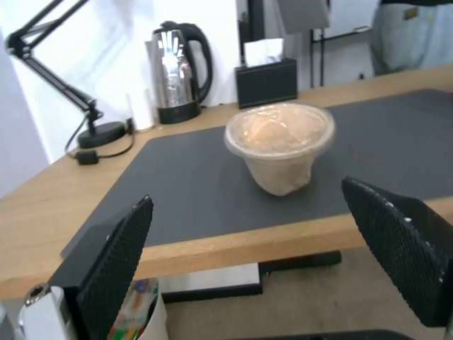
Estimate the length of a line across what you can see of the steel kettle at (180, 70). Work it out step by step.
Physical size: about 19.5 cm
Edge pixels: (152, 75), (211, 65)
Size in pixels = sqrt((211 - 152)^2 + (75 - 65)^2) = 60 px
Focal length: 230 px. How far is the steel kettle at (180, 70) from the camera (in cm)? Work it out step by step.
Depth = focal length * physical size / size in pixels = 230 * 19.5 / 60 = 74.8 cm
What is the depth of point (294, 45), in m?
2.792
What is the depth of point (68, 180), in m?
0.481
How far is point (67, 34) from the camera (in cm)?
80.8
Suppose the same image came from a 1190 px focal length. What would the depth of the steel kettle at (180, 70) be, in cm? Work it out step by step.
Depth = focal length * physical size / size in pixels = 1190 * 19.5 / 60 = 386.8 cm
